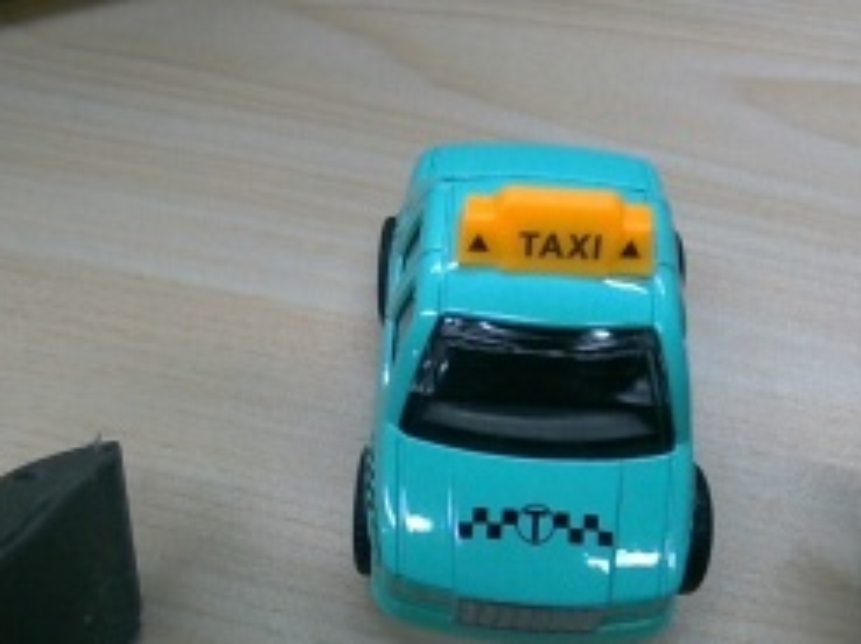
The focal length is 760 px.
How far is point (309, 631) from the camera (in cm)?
9.7
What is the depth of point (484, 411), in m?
0.081
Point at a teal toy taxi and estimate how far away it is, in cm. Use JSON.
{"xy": [533, 502], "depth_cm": 7.9}
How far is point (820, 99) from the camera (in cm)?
14.2
